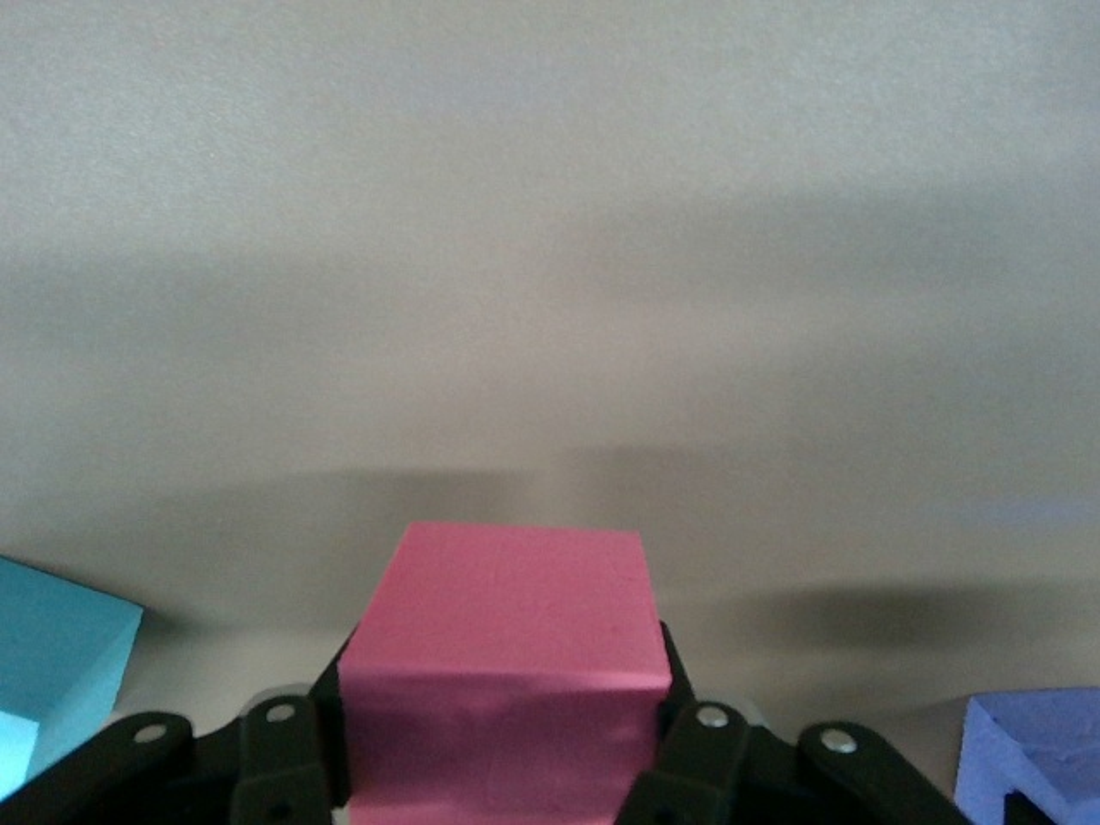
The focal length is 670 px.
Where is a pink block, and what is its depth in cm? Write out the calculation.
Pixel: (506, 678)
Opposite edges: (341, 673), (669, 673)
Size in the image = 669 − 341 = 328 px
True size ≈ 6.0 cm
Depth = focal length × true size ÷ size in the image = 670 × 6.0 ÷ 328 = 12.3 cm
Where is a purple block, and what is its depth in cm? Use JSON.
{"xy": [1028, 739], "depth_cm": 26.3}
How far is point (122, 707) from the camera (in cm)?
27.3
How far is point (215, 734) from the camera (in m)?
0.114
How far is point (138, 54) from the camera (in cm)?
19.4
